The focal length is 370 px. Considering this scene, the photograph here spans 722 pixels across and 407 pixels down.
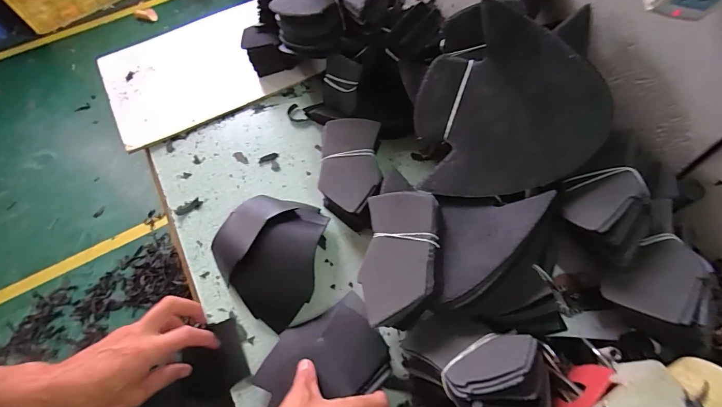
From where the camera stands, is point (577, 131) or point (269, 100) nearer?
point (577, 131)

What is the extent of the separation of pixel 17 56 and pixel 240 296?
1924 mm

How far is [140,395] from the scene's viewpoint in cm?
37.1

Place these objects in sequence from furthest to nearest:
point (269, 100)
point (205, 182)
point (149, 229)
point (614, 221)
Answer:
1. point (149, 229)
2. point (269, 100)
3. point (205, 182)
4. point (614, 221)

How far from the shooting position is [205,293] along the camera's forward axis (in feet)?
1.493

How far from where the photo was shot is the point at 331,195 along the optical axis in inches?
18.35

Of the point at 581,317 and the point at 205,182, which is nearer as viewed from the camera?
the point at 581,317

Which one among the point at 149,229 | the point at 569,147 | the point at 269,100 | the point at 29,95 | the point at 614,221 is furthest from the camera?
the point at 29,95

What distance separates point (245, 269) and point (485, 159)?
12.21 inches

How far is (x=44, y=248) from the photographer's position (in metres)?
1.278

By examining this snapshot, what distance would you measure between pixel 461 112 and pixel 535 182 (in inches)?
4.30

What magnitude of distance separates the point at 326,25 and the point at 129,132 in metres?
0.326

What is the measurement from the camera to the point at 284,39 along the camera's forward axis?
54.5 centimetres

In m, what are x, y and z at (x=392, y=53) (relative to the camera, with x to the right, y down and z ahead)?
(0.040, -0.196, 0.483)

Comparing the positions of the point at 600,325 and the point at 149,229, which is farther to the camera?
the point at 149,229

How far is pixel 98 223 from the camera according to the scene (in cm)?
130.5

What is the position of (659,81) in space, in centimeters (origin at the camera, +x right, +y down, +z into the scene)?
(31.3, -12.8, 38.8)

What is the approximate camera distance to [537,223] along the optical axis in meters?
0.357

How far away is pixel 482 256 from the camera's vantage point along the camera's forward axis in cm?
37.4

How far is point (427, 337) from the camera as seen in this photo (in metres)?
0.395

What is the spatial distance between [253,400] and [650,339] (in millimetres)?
409

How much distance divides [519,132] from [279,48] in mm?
373

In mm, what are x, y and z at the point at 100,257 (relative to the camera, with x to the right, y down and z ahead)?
(-868, 178, 1236)
